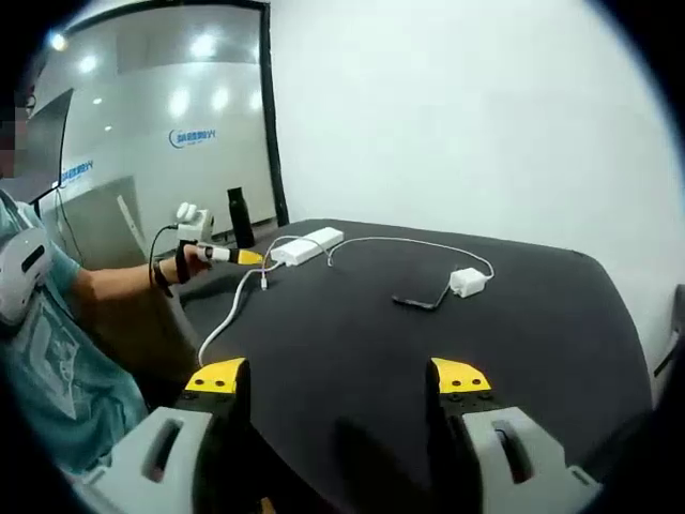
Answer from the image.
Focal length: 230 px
Query: Answer this for the image: the black bottle @ (237, 218) closer to the camera than the strip @ (306, 247)? Yes or no?
Result: No
Query: Figure out whether pixel (529, 260) or the dark post @ (268, 118) is nearer the camera. Answer in a sentence.
Result: Depth-wise, of the dark post @ (268, 118) and pixel (529, 260), the nearer is pixel (529, 260).
Query: Pixel (279, 272) from the black bottle @ (237, 218), distance (m)? Answer in a sentence.
Result: Going straight from pixel (279, 272) to the black bottle @ (237, 218) covers 0.326 metres.
Query: Pixel (499, 353) — depth (m)? Answer in a sentence.
Result: The camera is separated from pixel (499, 353) by 0.197 metres.
Query: What's the depth to pixel (355, 253) (m)? Answer in a sentence.
Result: In this image, the depth of pixel (355, 253) is roughly 0.574 metres.
Query: what depth is pixel (506, 364) at
Report lengths in m. Answer in a sentence.
Result: In this image, the depth of pixel (506, 364) is roughly 0.178 metres.
Query: Which is nearer in depth, pixel (279, 272) or pixel (444, 396)? Answer in a sentence.
Result: In this photo, of pixel (279, 272) and pixel (444, 396), the one closer to the camera is pixel (444, 396).
Query: What's the depth of pixel (354, 270) in this frame (m)? Answer in a sentence.
Result: Pixel (354, 270) has a depth from the camera of 0.474 metres.
